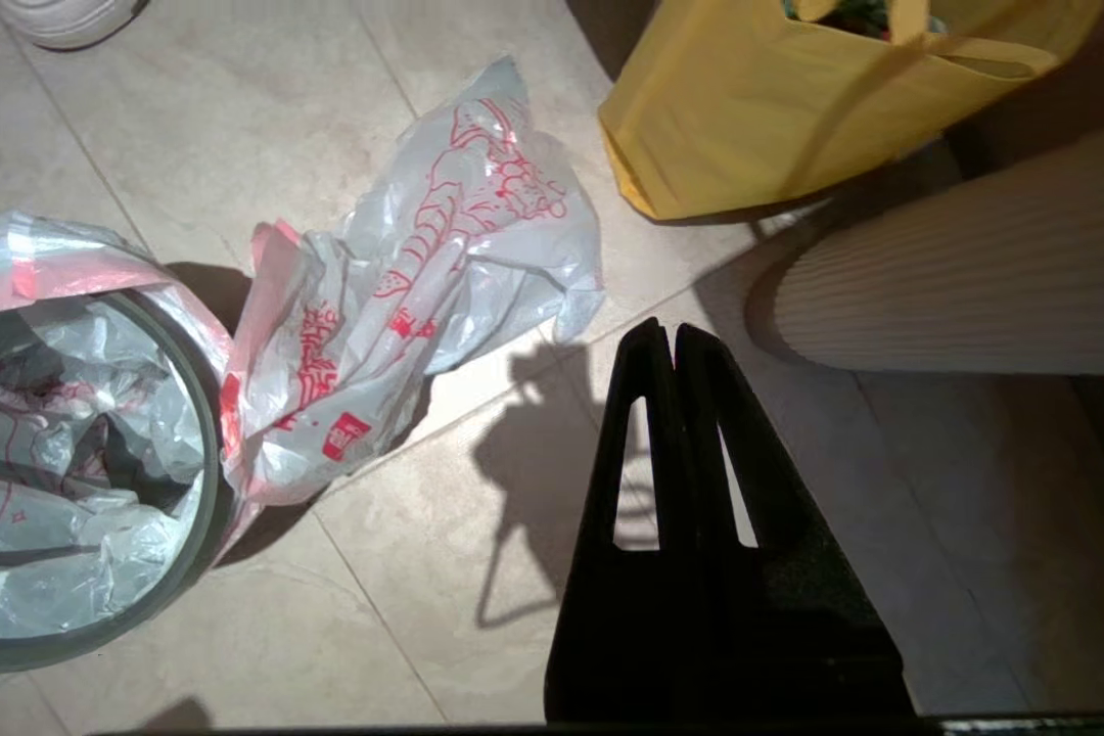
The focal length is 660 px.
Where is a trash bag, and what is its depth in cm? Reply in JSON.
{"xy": [87, 456], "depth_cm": 56.0}
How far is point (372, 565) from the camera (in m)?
0.71
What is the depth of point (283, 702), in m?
0.69
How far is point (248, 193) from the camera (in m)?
0.67
